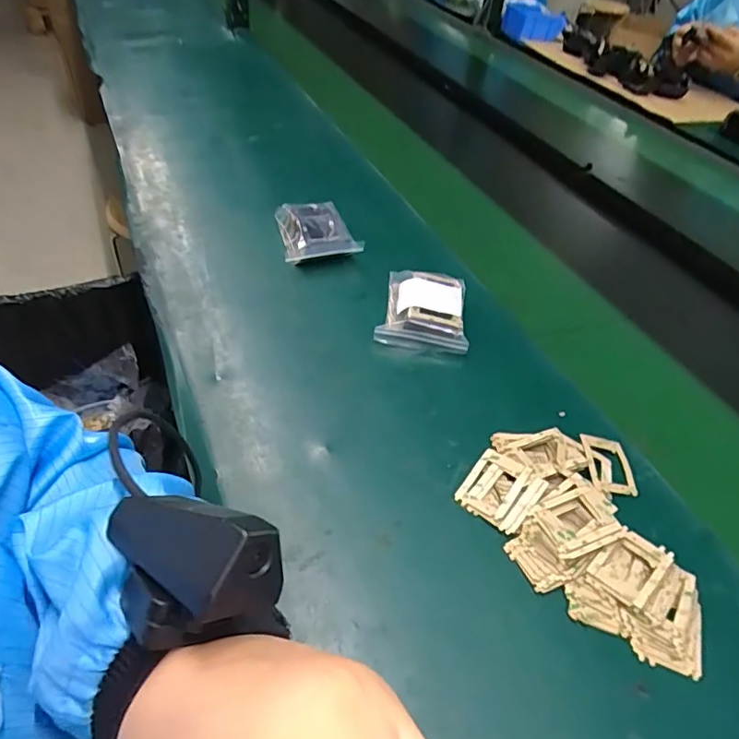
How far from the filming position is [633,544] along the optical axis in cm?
38.6

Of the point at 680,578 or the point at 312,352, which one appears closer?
the point at 680,578

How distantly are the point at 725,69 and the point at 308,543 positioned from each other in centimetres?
128.3

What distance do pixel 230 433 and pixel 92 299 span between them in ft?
1.614

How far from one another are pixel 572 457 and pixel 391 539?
163 millimetres

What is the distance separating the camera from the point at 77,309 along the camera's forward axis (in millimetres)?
799

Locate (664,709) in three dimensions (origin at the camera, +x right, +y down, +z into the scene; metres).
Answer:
(0.178, 0.205, 0.321)

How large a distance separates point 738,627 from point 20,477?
44.9cm

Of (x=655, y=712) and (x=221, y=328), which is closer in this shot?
(x=655, y=712)

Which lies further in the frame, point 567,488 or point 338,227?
point 338,227

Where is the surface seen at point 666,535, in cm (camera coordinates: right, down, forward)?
(22.0, 12.4, 39.9)

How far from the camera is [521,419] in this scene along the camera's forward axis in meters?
0.466

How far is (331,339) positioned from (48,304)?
0.512 metres

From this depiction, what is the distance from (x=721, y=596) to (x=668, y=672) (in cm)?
7.4

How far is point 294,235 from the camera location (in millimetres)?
615

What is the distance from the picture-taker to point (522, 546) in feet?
1.258

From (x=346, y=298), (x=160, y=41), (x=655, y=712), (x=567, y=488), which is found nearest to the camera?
(x=655, y=712)

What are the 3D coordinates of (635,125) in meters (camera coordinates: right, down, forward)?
(0.608, -0.561, 1.249)

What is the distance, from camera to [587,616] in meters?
0.354

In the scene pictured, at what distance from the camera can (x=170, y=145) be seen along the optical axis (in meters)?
0.792

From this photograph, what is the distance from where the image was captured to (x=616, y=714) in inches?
12.50

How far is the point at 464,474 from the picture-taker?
1.391ft

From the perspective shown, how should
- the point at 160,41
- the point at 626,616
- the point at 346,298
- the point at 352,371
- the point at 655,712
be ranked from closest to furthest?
the point at 655,712
the point at 626,616
the point at 352,371
the point at 346,298
the point at 160,41
